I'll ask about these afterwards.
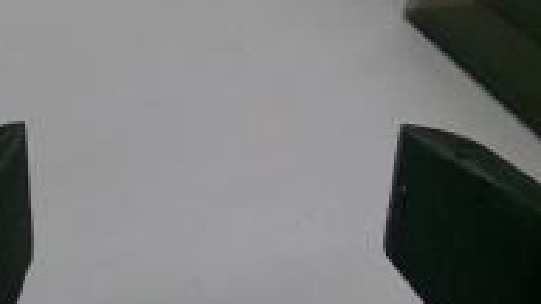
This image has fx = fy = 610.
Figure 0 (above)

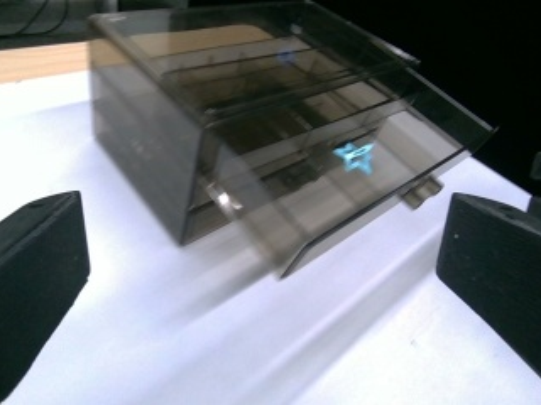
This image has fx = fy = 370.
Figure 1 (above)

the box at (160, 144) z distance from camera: 218 mm
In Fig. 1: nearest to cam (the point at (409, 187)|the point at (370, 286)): the point at (409, 187)
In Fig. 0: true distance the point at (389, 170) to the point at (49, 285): 143 mm
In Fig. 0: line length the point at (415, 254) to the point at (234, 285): 106 mm
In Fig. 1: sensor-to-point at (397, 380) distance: 234 mm
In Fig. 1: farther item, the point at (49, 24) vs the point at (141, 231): the point at (49, 24)
